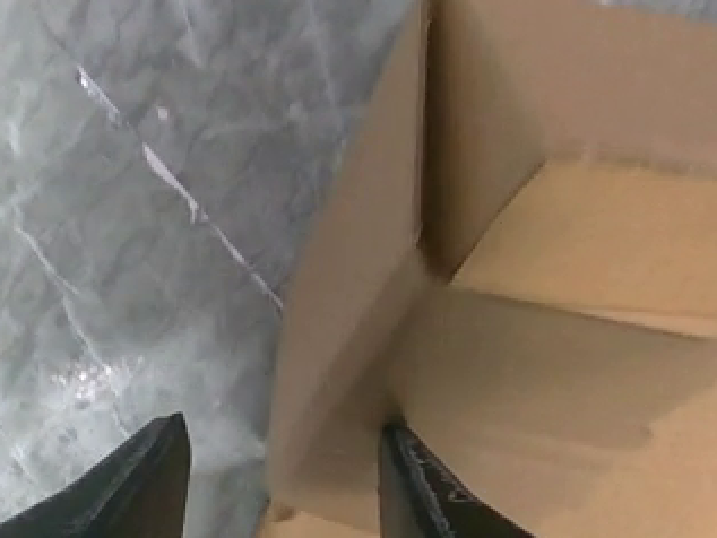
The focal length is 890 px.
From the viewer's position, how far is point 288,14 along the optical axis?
0.678ft

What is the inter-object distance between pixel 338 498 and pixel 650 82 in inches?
3.95

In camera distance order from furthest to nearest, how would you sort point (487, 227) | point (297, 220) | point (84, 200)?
point (297, 220)
point (84, 200)
point (487, 227)

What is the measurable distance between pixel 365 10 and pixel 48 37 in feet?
0.238

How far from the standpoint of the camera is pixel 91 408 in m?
0.208

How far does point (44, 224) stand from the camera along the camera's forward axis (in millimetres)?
195

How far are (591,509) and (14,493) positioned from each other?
0.142 m

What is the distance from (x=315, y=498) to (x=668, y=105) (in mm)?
102

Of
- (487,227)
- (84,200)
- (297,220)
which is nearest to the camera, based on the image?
(487,227)

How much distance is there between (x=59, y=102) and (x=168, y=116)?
24 mm

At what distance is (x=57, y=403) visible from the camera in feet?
0.672

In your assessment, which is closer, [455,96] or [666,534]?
[455,96]

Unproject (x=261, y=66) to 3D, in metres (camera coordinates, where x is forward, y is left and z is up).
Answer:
(0.207, 0.023, 0.046)

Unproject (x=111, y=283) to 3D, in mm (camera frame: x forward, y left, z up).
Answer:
(204, 57, -4)

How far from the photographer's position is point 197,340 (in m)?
0.215

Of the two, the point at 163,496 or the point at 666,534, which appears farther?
the point at 666,534

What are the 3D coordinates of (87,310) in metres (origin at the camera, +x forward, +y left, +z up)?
(0.203, 0.063, -0.010)

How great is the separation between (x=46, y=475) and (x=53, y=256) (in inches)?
2.13

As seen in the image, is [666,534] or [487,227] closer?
[487,227]

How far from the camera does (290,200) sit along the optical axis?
0.216 meters

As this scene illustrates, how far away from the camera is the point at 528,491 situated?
0.720 feet

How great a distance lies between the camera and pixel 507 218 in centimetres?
11.2

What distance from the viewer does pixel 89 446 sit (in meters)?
0.210
